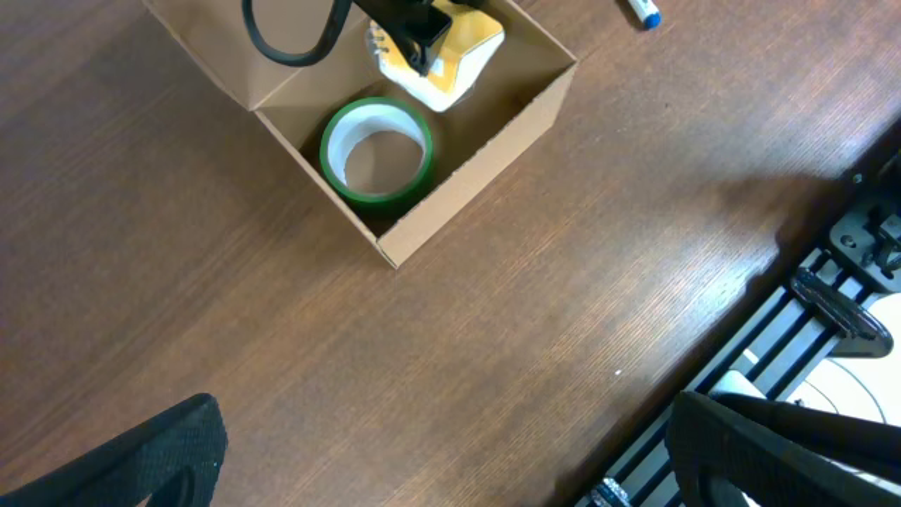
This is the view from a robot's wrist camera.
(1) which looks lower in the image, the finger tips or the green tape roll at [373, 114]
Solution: The finger tips
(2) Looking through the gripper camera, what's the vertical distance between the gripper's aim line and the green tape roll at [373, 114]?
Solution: Up by 8 millimetres
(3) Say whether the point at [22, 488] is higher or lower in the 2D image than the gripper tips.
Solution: Lower
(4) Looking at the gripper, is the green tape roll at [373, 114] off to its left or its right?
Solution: Left
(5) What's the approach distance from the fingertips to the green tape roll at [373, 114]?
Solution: 327 millimetres
